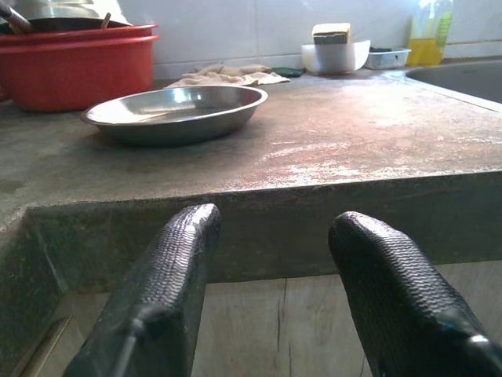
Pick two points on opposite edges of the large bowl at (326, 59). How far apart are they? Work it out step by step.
Physical span ≈ 12.5 cm
Edges: (302, 61), (367, 56)
Apparent span = √((367 - 302)² + (61 - 56)²) = 65 px
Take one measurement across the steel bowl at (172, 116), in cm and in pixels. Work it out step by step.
Physical span ≈ 14.5 cm
Edges: (91, 124), (255, 109)
Apparent span = √((255 - 91)² + (124 - 109)²) = 165 px
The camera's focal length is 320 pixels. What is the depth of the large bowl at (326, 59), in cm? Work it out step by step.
Distance = focal length × physical span / apparent span = 320 × 12.5 / 65 = 61.5 cm
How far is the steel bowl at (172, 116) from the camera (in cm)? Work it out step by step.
Distance = focal length × physical span / apparent span = 320 × 14.5 / 165 = 28.1 cm
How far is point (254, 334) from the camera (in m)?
0.31
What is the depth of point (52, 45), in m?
0.41
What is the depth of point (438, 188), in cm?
20.7
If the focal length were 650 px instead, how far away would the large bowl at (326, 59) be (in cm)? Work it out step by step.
Distance = focal length × physical span / apparent span = 650 × 12.5 / 65 = 125.0 cm
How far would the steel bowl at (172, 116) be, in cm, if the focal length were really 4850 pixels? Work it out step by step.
Distance = focal length × physical span / apparent span = 4850 × 14.5 / 165 = 426.2 cm
